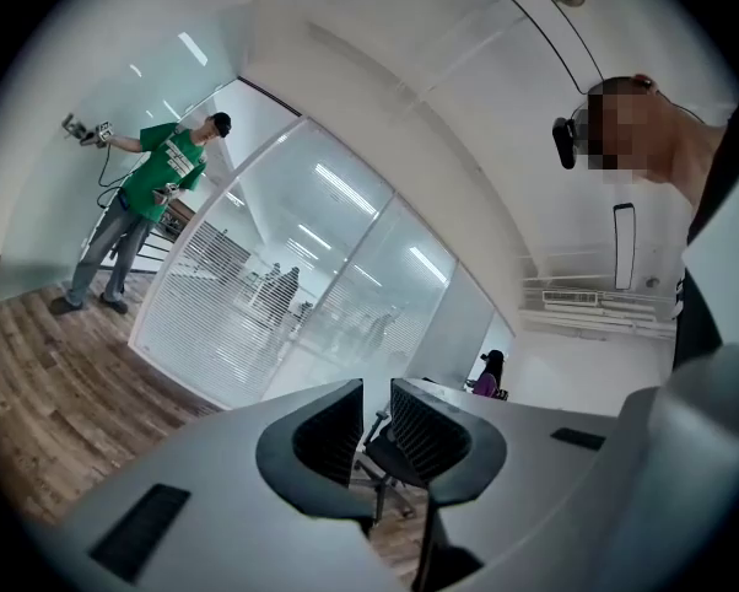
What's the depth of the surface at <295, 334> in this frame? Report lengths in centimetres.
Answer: Roughly 125.7 centimetres from the viewpoint.
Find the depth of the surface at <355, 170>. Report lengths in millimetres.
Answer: I'd say 1348 millimetres.
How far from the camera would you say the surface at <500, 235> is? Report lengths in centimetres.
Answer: Its depth is about 225.9 centimetres.
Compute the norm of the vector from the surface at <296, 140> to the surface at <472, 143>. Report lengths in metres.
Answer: Straight line: 1.707 metres.
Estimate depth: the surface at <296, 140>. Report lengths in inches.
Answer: I'd estimate 44.3 inches.
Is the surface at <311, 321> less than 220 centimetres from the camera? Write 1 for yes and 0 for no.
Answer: 1
